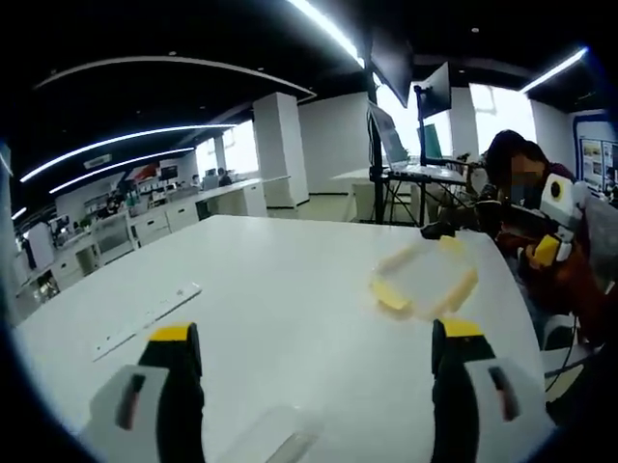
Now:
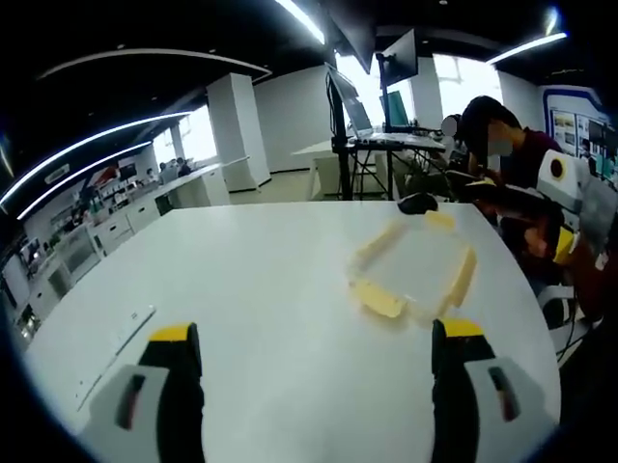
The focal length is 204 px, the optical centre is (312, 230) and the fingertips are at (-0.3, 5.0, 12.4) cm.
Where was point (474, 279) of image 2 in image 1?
[473, 293]
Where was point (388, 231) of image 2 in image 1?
[407, 251]
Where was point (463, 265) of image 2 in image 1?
[464, 281]
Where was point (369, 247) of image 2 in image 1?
[388, 260]
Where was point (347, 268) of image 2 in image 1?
[368, 279]
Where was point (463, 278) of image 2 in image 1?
[461, 291]
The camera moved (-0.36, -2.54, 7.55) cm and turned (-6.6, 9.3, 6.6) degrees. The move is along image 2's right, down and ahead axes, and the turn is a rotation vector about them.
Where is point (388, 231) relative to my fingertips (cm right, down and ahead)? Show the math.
In image 1: (407, 251)
Lens distortion: too large to triangulate
Depth ≈ 33.3 cm
Right of the camera ≈ 13.1 cm
Down from the camera ≈ 0.3 cm
From the fingertips = (right, down, depth) - fingertips = (13.1, 0.3, 33.3) - (-0.3, 5.0, 12.4) = (13.4, -4.7, 20.9) cm
Between the fingers? no
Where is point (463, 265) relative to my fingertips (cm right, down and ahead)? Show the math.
In image 1: (464, 281)
Lens distortion: too large to triangulate
Depth ≈ 22.2 cm
Right of the camera ≈ 21.0 cm
Down from the camera ≈ 4.9 cm
From the fingertips = (right, down, depth) - fingertips = (21.0, 4.9, 22.2) - (-0.3, 5.0, 12.4) = (21.3, -0.1, 9.8) cm
Between the fingers? no
